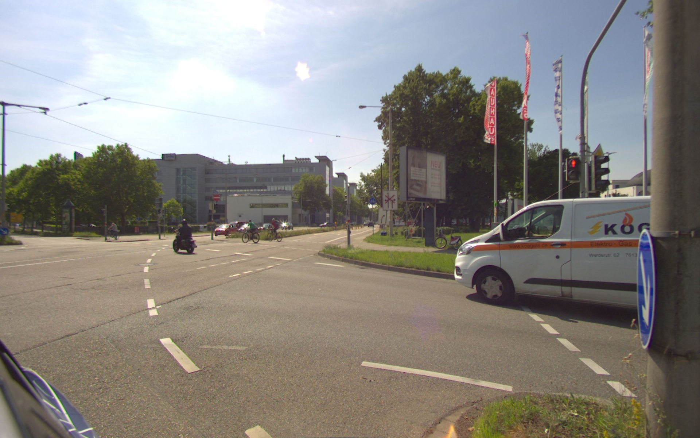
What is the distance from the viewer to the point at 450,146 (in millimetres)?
43725

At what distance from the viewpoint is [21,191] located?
6691 centimetres

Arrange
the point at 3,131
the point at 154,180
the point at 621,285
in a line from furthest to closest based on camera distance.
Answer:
1. the point at 154,180
2. the point at 3,131
3. the point at 621,285

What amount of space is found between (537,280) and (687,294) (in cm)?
193

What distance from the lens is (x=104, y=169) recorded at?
209ft

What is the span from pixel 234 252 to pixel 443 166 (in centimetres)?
1265

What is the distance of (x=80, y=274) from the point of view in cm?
1054

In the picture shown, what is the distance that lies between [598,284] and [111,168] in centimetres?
7219

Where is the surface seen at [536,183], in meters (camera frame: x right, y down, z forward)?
(20.34, -3.58, 38.66)

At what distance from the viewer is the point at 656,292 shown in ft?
17.3

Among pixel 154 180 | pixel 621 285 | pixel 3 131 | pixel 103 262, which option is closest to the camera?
pixel 621 285

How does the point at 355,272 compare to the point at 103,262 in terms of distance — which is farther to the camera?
the point at 103,262

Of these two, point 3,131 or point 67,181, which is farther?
point 67,181

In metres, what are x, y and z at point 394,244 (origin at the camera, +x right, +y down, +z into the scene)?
(3.08, 1.57, 22.47)

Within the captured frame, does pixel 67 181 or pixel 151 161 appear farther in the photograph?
pixel 151 161

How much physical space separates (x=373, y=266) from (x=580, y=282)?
7.34m

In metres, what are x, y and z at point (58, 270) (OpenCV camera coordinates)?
(-8.83, 1.57, 11.20)

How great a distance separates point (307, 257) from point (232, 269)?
5.07 metres

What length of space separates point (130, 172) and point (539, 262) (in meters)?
71.9

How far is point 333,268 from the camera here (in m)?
12.2

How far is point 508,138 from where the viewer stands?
43040 mm

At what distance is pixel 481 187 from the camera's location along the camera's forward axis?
44665 millimetres

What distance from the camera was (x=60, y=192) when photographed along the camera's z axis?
60568mm
